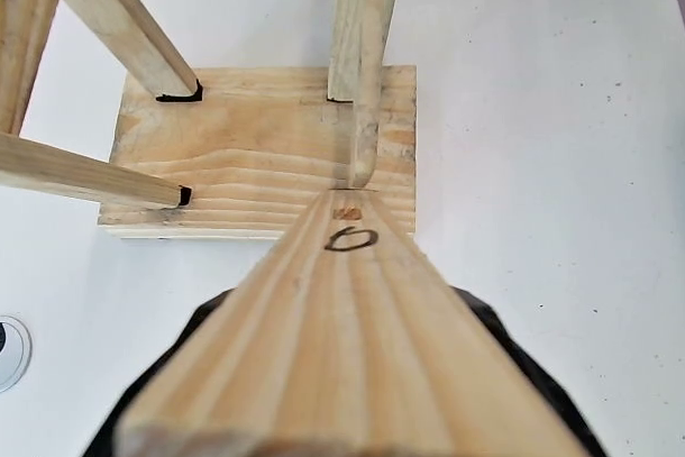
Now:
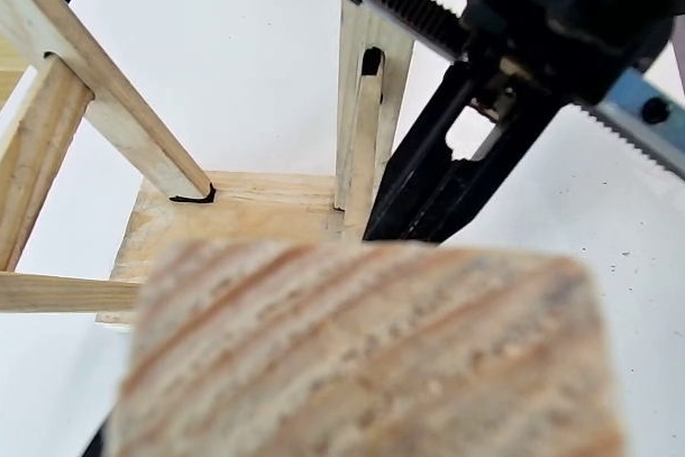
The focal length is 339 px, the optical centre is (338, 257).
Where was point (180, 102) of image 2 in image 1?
[175, 1]
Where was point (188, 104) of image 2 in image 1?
[183, 2]
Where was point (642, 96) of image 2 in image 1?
out of view
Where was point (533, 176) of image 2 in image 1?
[531, 25]
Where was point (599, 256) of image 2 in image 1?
[595, 89]
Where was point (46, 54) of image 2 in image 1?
out of view
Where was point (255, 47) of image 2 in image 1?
out of view
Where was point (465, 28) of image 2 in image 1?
out of view
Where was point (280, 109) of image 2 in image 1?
out of view
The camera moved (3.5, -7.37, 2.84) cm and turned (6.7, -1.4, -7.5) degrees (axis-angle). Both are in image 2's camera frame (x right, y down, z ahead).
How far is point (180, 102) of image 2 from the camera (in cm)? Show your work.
Match in image 1: (175, 1)
Lens distortion: small
With the camera's turn undone = (175, 1) rotated by (-6.7, 1.4, 7.5) degrees = (226, 44)
Parallax in y = 44 − 102 = -58 px
Pixels from centre = 44 − 257 = -213 px
Depth = (focal length × move down − pixels from centre × move ahead) ÷ parallax = (339 × (-7.37) − (-213) × 2.84) ÷ (-58) = (-2498.43 − (-604.92)) ÷ (-58) = -1893.51 ÷ (-58) = 32.6 cm
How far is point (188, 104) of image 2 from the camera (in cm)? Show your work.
Match in image 1: (183, 2)
Lens distortion: small
With the camera's turn undone = (183, 2) rotated by (-6.7, 1.4, 7.5) degrees = (233, 46)
Parallax in y = 46 − 104 = -58 px
Pixels from centre = 46 − 257 = -211 px
Depth = (focal length × move down − pixels from centre × move ahead) ÷ parallax = (339 × (-7.37) − (-211) × 2.84) ÷ (-58) = (-2498.43 − (-599.24)) ÷ (-58) = -1899.19 ÷ (-58) = 32.7 cm
